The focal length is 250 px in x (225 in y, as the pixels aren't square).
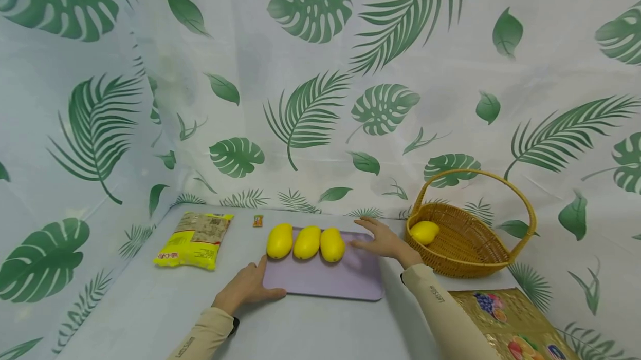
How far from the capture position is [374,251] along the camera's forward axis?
55.0 centimetres

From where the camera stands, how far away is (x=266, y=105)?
0.569 metres

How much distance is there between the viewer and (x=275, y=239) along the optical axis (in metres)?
0.668

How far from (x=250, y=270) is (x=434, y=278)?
380 mm

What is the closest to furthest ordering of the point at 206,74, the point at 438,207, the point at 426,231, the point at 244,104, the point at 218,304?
the point at 218,304
the point at 206,74
the point at 244,104
the point at 426,231
the point at 438,207

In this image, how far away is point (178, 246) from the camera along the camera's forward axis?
1.996 feet

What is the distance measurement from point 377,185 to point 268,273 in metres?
0.399

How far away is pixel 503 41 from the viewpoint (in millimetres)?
462

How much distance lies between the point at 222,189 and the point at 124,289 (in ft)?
1.131

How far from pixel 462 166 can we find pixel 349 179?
0.299 meters

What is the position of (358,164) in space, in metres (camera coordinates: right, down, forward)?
(0.103, -0.047, 0.673)

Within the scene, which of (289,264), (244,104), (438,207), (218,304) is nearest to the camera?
(218,304)

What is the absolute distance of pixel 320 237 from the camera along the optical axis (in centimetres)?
68.8

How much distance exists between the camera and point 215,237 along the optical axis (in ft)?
2.156

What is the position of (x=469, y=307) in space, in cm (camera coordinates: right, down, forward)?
(33.1, 31.6, 56.5)

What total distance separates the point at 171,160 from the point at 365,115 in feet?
1.618

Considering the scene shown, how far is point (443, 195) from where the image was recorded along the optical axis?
2.595ft

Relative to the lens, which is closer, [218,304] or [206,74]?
[218,304]

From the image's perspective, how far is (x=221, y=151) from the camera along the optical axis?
0.652 meters

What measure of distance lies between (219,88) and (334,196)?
1.468 ft

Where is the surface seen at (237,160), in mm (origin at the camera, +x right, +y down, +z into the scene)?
(-232, -61, 687)

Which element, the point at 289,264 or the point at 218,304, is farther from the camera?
the point at 289,264
